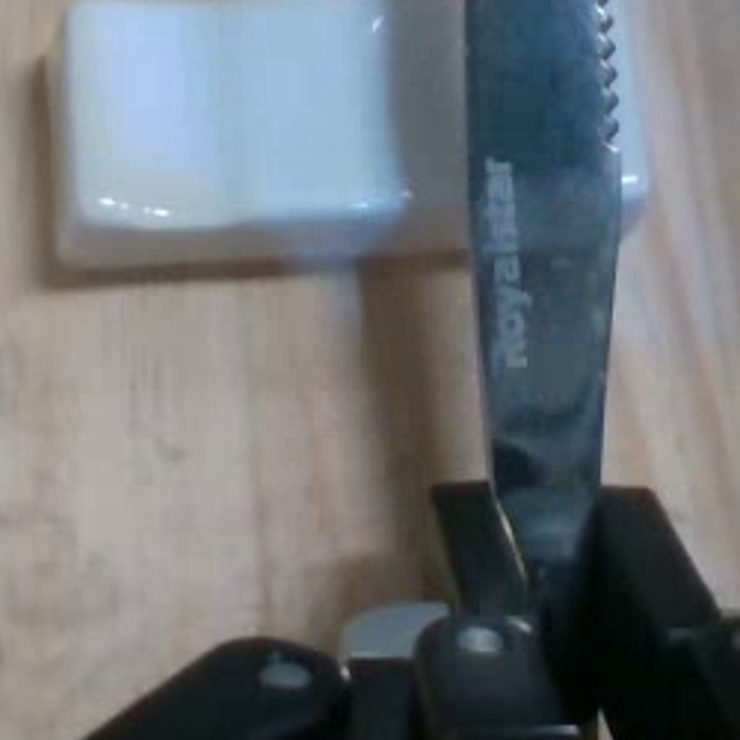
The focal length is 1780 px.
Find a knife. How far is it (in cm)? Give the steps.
Location: (537, 45)
Endpoints: (469, 107), (614, 104)
Size in pixels = √((614 - 469)² + (107 - 104)²) = 145 px
Actual size ≈ 1.5 cm
Depth = focal length · actual size / size in pixels = 1780 · 1.5 / 145 = 18.4 cm
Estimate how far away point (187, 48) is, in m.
0.221
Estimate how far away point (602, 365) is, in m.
0.181
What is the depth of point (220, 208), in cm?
21.7
